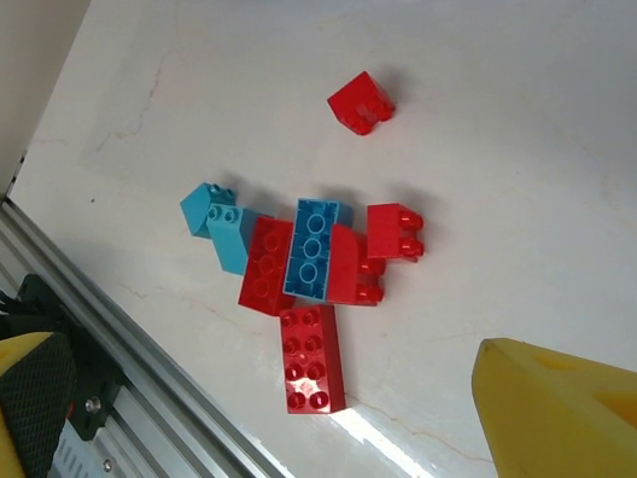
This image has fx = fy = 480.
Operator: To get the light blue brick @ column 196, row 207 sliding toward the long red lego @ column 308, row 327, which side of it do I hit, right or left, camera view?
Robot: Left
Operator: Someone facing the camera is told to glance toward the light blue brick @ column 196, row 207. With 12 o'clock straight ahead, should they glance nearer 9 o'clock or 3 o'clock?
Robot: 3 o'clock
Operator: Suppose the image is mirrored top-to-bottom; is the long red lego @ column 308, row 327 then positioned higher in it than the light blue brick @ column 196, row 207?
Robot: Yes
